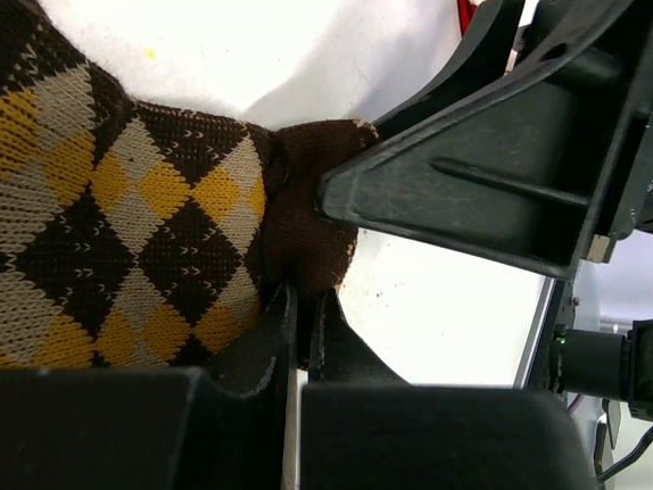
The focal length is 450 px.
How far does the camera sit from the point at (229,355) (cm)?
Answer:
8.6
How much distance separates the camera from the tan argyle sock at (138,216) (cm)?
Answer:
10.2
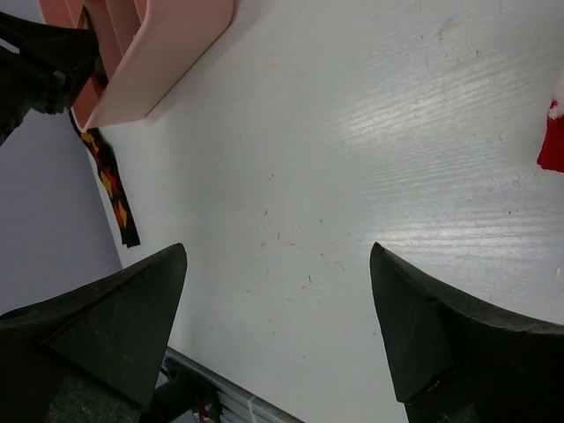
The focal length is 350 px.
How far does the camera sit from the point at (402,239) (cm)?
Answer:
24.2
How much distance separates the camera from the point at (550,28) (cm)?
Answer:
15.7
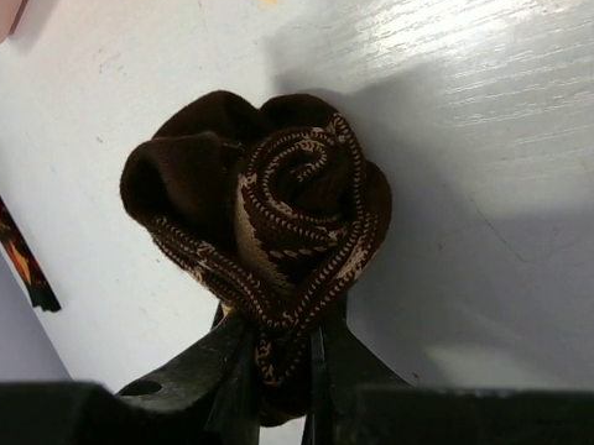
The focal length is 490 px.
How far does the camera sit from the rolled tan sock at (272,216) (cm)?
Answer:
11.3
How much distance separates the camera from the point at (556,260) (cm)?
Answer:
11.6
